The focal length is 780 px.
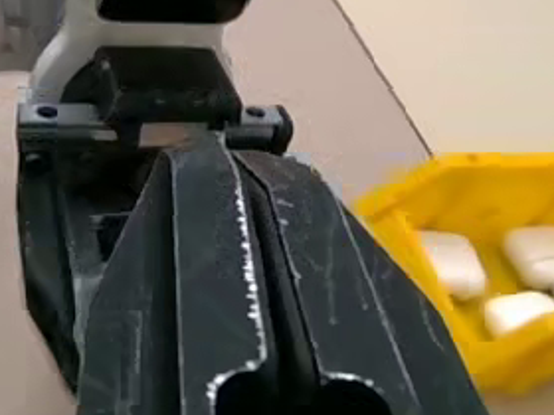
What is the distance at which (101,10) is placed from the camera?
204 millimetres

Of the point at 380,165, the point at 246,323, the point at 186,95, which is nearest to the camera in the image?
the point at 246,323

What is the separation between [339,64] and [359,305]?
1.825 ft

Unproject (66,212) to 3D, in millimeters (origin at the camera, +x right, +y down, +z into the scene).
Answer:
(-55, 1, 200)

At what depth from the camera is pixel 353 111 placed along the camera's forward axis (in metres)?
0.57

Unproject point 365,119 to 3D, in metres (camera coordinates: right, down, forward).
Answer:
(0.062, -0.064, 0.571)

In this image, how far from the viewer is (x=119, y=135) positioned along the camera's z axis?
0.21 meters

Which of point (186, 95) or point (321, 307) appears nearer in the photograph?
point (321, 307)

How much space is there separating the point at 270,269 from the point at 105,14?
154 millimetres

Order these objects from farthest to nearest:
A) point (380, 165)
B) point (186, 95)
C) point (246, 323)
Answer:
1. point (380, 165)
2. point (186, 95)
3. point (246, 323)

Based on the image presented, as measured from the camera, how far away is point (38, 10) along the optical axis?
0.28 m

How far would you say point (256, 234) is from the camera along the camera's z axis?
0.238ft

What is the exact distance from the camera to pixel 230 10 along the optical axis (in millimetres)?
216

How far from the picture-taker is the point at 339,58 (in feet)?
2.02

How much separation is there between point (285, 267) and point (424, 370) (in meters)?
0.01

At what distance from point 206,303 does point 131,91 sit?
0.15 m

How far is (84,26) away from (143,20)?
0.75 inches

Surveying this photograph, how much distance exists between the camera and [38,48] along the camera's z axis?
11.51 inches

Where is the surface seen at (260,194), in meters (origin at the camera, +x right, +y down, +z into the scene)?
(-0.002, -0.001, 0.079)

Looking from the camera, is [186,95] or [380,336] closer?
[380,336]

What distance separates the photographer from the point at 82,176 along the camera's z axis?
0.686 ft
